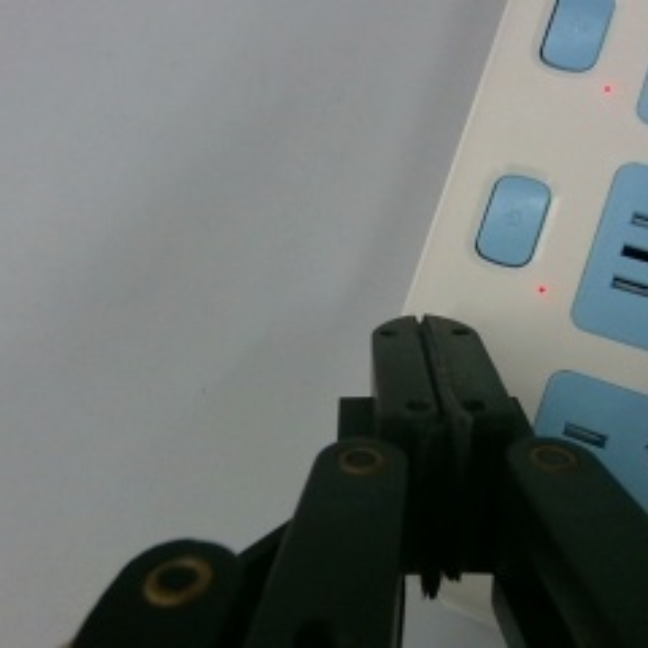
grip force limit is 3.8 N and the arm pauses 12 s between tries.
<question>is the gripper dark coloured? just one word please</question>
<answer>yes</answer>
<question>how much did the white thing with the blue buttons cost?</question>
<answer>i can't tell its price from a photo.</answer>
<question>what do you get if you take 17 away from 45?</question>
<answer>it's 28</answer>
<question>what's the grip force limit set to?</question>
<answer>3.8 N</answer>
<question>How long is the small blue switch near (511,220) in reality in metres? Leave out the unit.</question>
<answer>0.019</answer>
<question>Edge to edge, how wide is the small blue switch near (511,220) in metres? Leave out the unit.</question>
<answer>0.011</answer>
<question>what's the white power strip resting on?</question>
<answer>a plain grey-white surface</answer>
